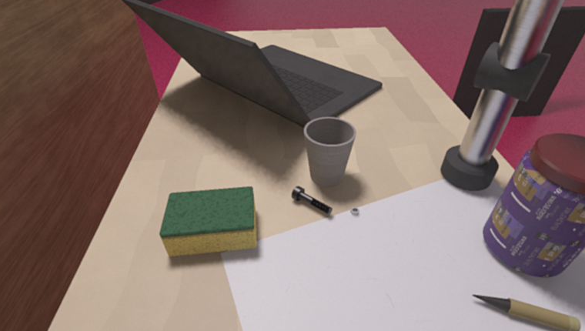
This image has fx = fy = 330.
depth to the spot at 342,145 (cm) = 40.1
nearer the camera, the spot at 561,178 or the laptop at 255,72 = spot at 561,178
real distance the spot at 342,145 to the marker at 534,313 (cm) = 25.1
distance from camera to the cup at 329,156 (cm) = 41.1
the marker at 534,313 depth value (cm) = 30.2
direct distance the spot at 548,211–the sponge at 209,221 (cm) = 32.9
